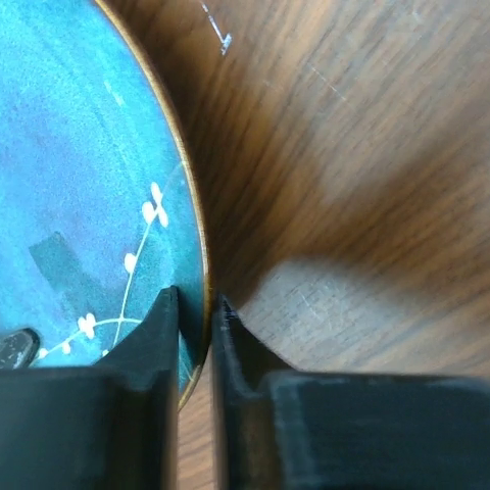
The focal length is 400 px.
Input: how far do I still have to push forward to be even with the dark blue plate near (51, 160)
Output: About 2.5 inches along the axis.
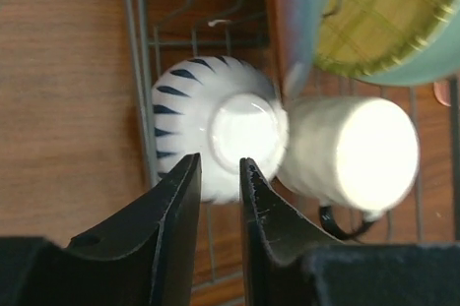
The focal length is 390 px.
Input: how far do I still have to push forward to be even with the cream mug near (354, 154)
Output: About 2.6 inches along the axis.
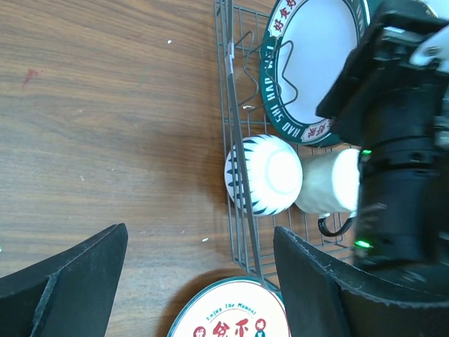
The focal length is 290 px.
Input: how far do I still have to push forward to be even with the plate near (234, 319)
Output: About 1.7 inches along the axis.
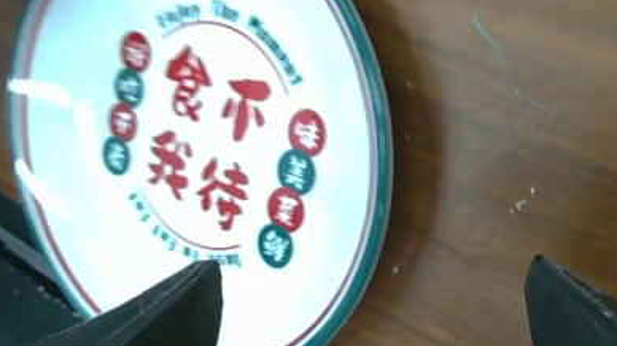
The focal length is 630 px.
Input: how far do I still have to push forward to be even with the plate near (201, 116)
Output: About 4.4 inches along the axis.
